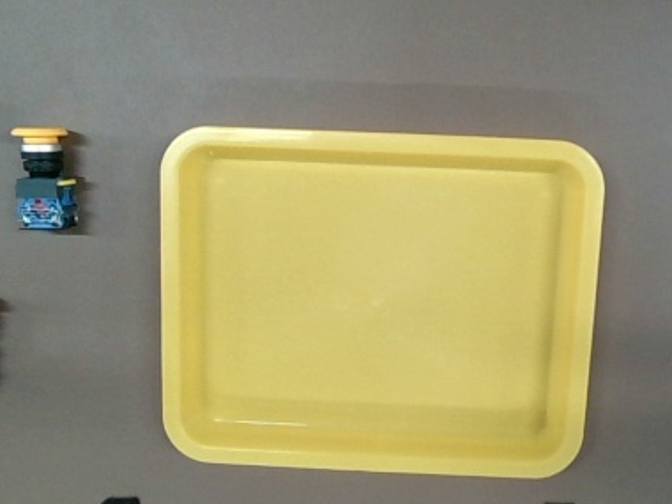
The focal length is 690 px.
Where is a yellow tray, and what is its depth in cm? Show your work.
Location: (381, 294)
Edges: (163, 294), (593, 311)
Span in the image = sqrt((593 - 163)^2 + (311 - 294)^2) = 430 px
True span: about 33.1 cm
Distance = focal length * true span / span in the image = 690 * 33.1 / 430 = 53.1 cm
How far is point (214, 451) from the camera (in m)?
0.548
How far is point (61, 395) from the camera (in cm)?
57.4
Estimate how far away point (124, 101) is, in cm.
53.5
